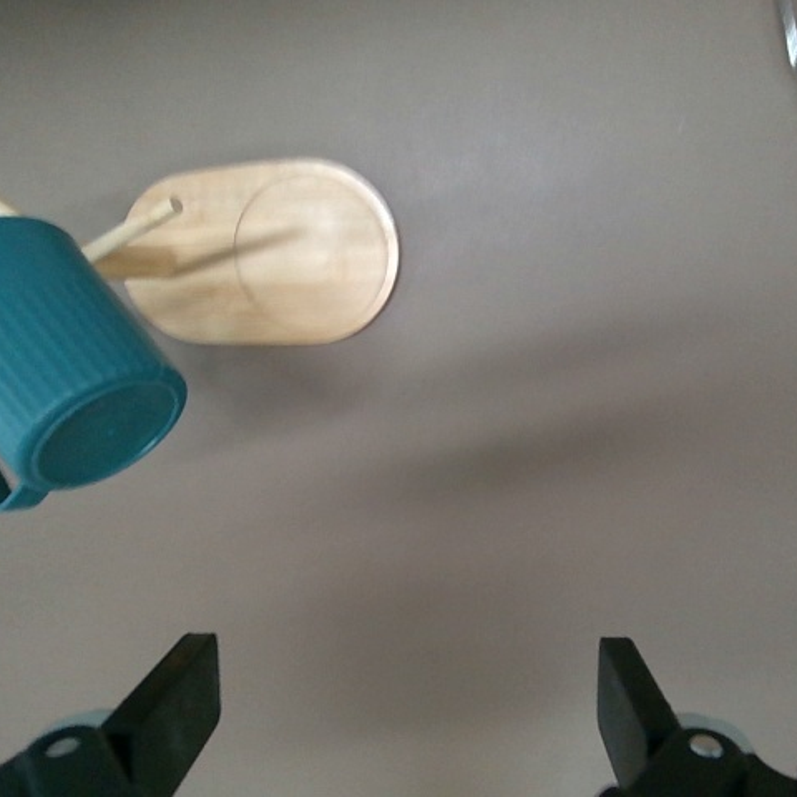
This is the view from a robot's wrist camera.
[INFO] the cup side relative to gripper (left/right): left
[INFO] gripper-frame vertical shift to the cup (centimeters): up by 8.0
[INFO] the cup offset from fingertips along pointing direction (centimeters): 10.1
